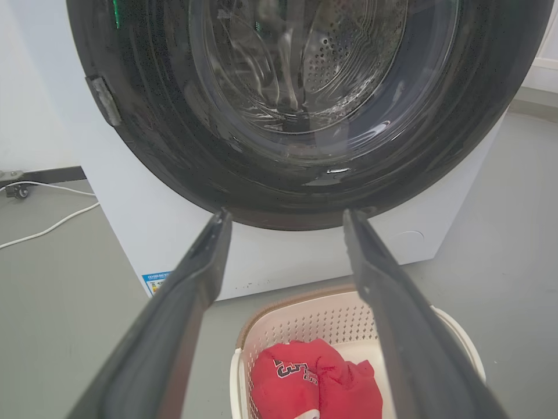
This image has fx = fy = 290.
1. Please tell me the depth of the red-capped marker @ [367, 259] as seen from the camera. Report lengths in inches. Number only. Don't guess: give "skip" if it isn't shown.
skip
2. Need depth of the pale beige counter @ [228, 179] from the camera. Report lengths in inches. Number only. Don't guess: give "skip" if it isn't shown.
skip
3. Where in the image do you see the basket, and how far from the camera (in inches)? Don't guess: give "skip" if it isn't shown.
[307, 320], 19.0 inches
